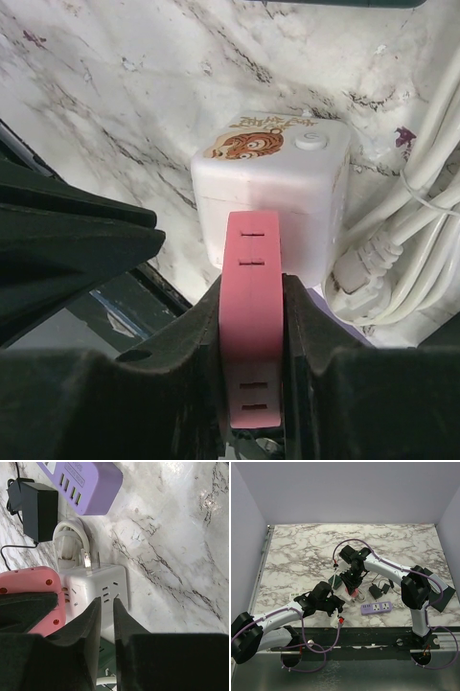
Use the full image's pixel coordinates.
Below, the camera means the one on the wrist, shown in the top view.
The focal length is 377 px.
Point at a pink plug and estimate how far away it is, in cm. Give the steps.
Position in the image: (250, 245)
Edges: (251, 211), (251, 428)
Apparent span = 428 - 211 = 217 px
True span ≈ 7.0 cm
Distance from the camera = focal length · true span / apparent span = 377 · 7.0 / 217 = 12.2 cm
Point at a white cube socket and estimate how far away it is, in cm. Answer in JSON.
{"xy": [276, 176], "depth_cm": 13.5}
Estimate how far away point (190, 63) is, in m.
0.179
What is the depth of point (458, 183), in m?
0.150
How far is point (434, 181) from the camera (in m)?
0.159
